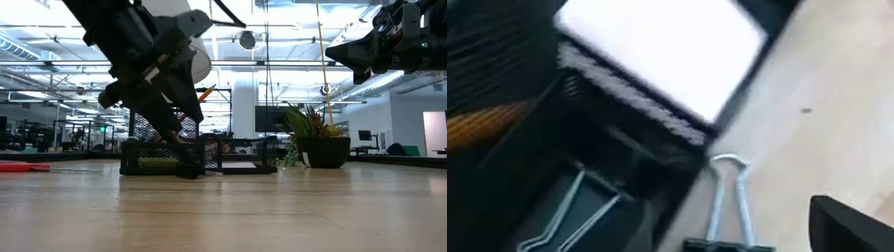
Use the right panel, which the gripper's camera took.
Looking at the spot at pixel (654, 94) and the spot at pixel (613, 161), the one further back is the spot at pixel (613, 161).
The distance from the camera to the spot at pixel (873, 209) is 18.3 cm.
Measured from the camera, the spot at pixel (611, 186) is 16.1 cm away.
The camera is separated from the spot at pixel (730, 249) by 16.4 cm.
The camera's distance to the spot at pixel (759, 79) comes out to 19.6 cm.
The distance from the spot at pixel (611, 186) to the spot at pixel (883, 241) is 10.2 cm.
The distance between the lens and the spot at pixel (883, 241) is 7.7 cm.
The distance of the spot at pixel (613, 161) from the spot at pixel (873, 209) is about 10.8 cm.
